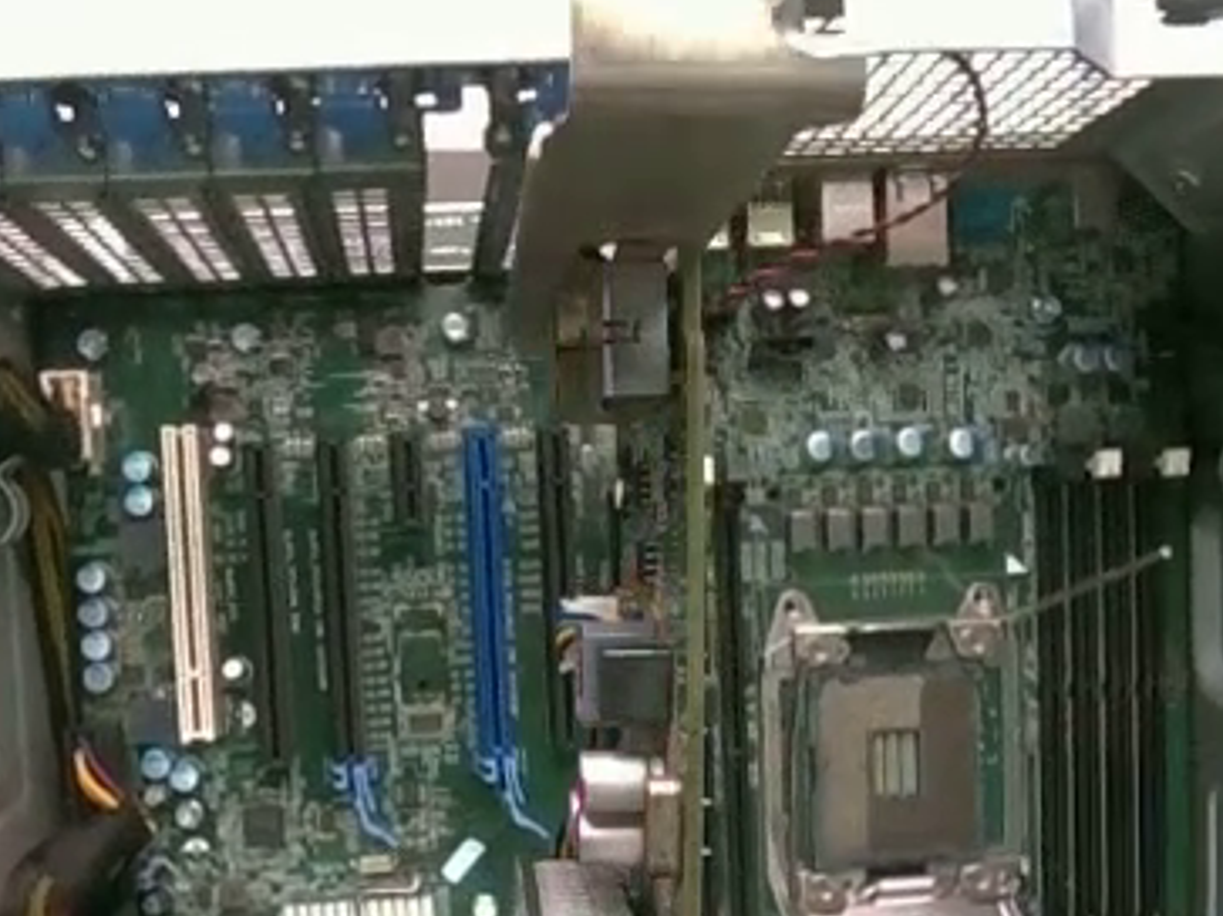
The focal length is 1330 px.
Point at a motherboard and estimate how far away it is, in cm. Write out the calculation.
Location: (368, 584)
Edge pixels: (88, 717), (1182, 668)
Size in the image = sqrt((1182 - 88)^2 + (717 - 668)^2) = 1095 px
Actual size: about 31.7 cm
Depth = focal length * actual size / size in the image = 1330 * 31.7 / 1095 = 38.5 cm
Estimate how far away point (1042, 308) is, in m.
0.381
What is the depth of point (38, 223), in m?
0.286
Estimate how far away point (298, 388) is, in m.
0.370
